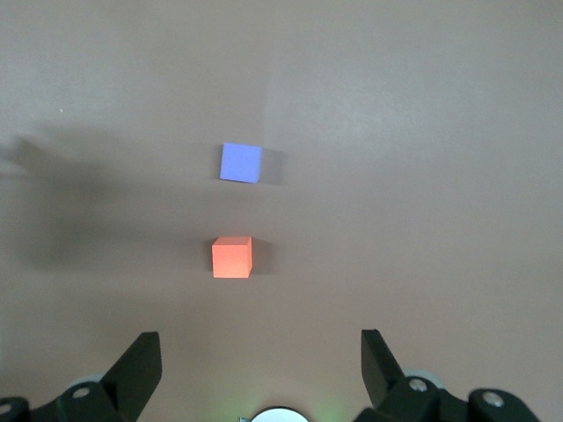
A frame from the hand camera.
I'm curious how wide the blue block seen at (241, 160) is.
A. 63 millimetres
B. 39 millimetres
A
Depth estimate for the blue block seen at (241, 160), please.
A. 94 millimetres
B. 311 millimetres
C. 171 millimetres
D. 565 millimetres
D
In this picture, how far from the camera is the orange block seen at (231, 252)?
A. 1730 millimetres
B. 1016 millimetres
C. 596 millimetres
D. 350 millimetres
C
